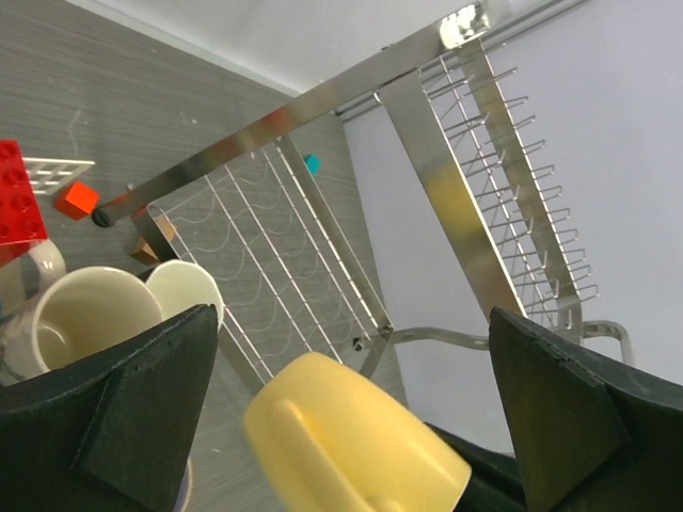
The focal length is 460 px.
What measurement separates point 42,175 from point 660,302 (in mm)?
809

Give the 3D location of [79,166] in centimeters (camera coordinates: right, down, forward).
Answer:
(-18.9, -6.4, 33.8)

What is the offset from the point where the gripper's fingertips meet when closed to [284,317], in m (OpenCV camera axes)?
(-0.086, 0.070, 0.526)

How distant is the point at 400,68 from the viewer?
0.982 ft

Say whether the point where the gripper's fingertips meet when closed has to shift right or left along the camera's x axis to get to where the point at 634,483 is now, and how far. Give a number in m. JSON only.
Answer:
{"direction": "right", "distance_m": 0.042}

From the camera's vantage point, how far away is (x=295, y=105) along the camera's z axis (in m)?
0.345

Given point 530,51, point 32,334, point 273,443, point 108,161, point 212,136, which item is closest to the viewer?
point 273,443

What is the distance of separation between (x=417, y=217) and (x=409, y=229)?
31mm

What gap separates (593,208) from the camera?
744 mm

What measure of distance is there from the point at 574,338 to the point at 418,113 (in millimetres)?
355

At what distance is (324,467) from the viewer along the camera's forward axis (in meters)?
0.204

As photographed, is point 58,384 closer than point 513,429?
Yes

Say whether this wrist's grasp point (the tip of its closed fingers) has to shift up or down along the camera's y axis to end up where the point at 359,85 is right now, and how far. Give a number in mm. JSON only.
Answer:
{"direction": "up", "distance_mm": 136}

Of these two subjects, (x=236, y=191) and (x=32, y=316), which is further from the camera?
(x=236, y=191)

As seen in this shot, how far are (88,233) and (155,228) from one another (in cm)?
7.4

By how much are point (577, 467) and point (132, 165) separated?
55.4 centimetres

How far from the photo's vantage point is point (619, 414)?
73mm

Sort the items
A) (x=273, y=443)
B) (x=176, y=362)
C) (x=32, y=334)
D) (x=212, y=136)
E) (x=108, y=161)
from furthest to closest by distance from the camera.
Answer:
(x=212, y=136) → (x=108, y=161) → (x=32, y=334) → (x=273, y=443) → (x=176, y=362)

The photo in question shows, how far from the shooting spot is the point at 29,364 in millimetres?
297

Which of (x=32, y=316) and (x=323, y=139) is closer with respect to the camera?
(x=32, y=316)

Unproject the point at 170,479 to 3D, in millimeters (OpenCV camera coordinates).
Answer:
(-42, 55, 113)

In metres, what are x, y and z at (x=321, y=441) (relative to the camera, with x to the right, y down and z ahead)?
(-0.009, 0.084, 0.209)

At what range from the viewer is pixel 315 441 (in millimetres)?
210

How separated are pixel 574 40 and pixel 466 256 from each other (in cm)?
62.8

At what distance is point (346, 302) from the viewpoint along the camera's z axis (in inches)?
28.87

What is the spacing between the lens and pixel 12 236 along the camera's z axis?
0.273 meters

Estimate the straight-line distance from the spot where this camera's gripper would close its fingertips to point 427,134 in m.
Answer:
0.198
